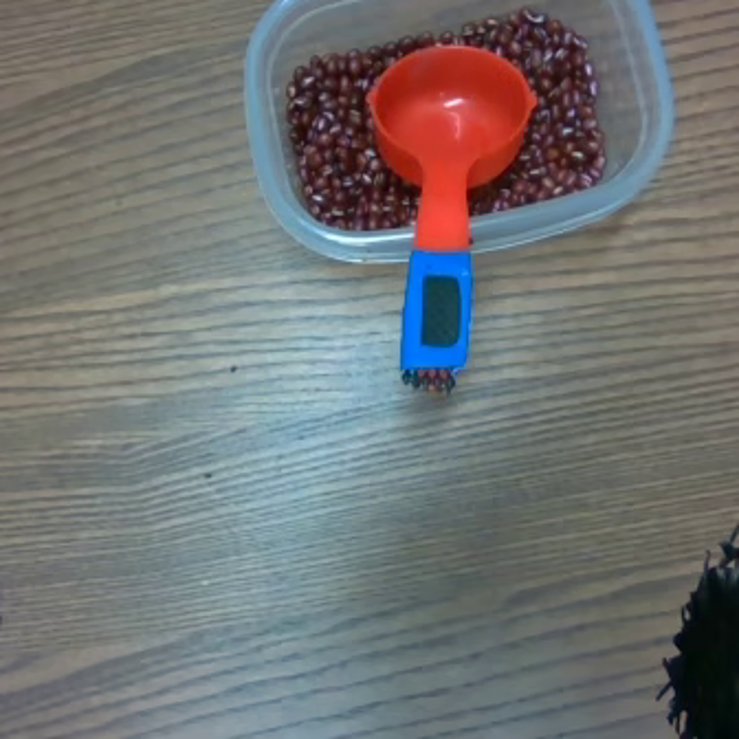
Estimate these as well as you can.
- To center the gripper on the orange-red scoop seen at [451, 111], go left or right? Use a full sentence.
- Relative to my fingers, the orange-red scoop seen at [451, 111] is on my right.
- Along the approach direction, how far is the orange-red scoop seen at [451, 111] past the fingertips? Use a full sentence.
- The gripper's remaining advance to be level with the orange-red scoop seen at [451, 111] is 26.0 centimeters.
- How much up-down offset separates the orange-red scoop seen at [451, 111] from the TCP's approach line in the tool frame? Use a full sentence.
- For the arm to point straight at the orange-red scoop seen at [451, 111], its up/down shift in the gripper's own frame is 3.2 centimeters up.
